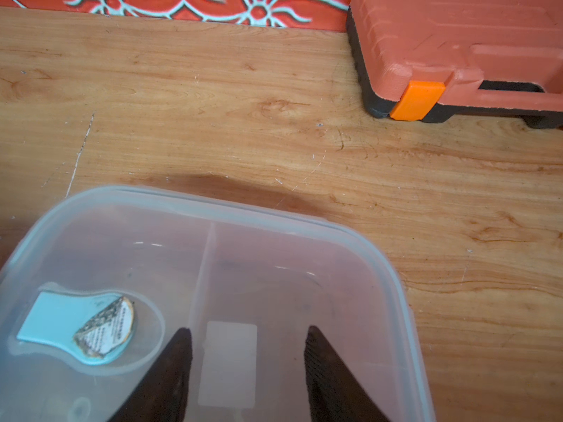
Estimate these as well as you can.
Operator: How deep is the orange tool case near <499, 57> relative to the fingertips, in the gripper's pointing direction? Tell me briefly.
Robot: Close to 20.7 centimetres.
Operator: Quick one: lateral offset from the jaws to the orange tool case near <499, 57>? Tell me briefly.
Robot: Around 24.4 centimetres right.
Operator: Up or down in my own frame, to aim at the orange tool case near <499, 57>? Tell me briefly.
Robot: It's up.
